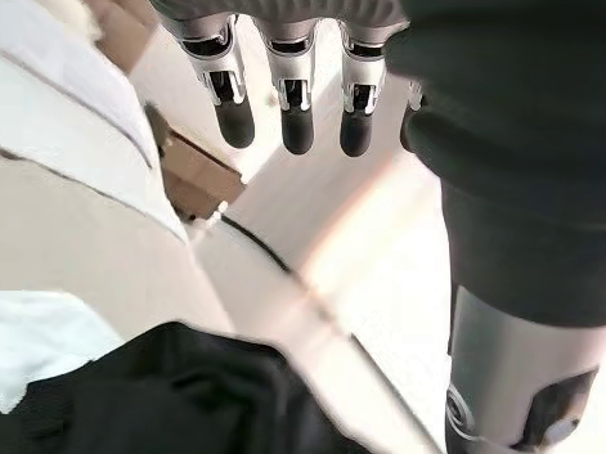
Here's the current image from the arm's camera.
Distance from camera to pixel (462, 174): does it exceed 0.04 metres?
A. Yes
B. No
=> A.
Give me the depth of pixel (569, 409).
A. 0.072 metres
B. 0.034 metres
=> A.
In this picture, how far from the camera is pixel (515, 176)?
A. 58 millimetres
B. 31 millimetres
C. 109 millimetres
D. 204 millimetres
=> A.
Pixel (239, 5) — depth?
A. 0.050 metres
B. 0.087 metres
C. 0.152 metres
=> B.
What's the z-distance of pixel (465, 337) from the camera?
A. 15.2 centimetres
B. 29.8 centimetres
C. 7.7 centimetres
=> C.
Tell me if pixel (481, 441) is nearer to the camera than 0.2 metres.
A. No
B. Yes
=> B.
